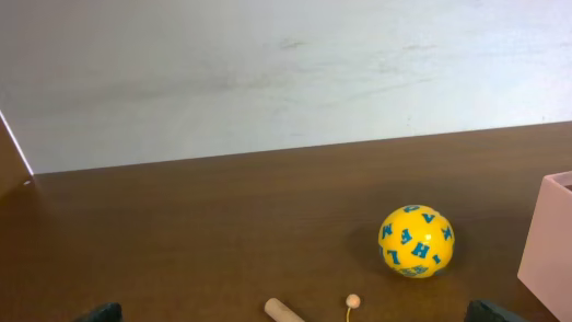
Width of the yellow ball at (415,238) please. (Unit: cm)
Somewhere near 6.7 centimeters.
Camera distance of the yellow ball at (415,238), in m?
Estimated at 0.314 meters.
